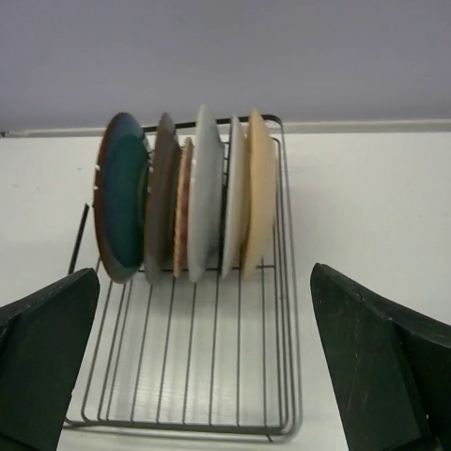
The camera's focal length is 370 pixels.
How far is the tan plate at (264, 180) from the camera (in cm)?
39.1
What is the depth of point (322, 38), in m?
0.538
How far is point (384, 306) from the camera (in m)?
0.099
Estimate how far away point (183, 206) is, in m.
0.367
